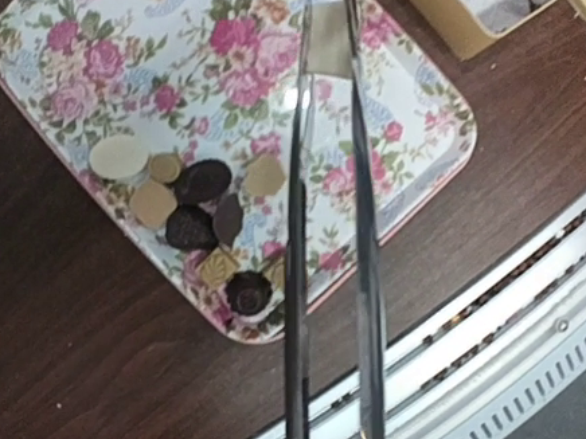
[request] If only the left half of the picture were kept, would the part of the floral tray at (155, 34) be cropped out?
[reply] No
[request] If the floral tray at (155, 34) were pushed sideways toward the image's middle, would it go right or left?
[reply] Right
